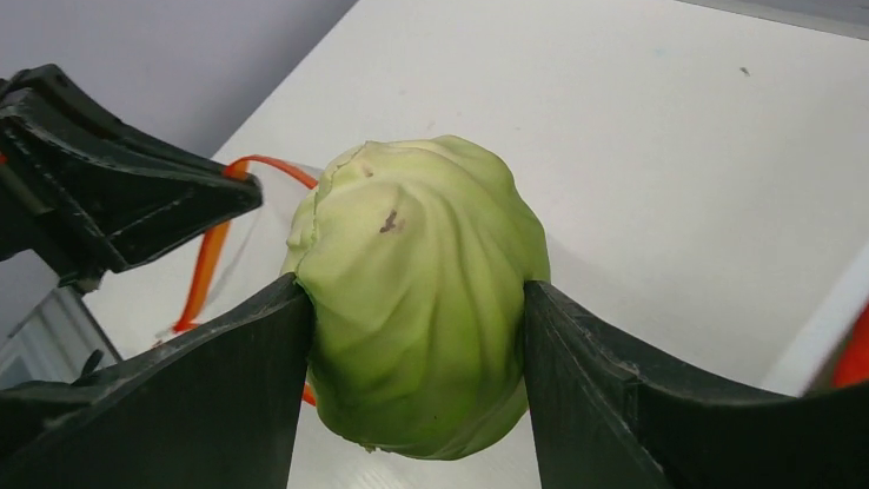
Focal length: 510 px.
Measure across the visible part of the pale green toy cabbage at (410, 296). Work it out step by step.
Physical size: about 8.7 cm
Endpoints: (384, 449), (439, 138)
Apparent size = sqrt((439 - 384)^2 + (449 - 138)^2) = 316 px
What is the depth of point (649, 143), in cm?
49.5
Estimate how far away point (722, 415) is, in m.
0.050
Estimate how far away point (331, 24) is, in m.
0.804
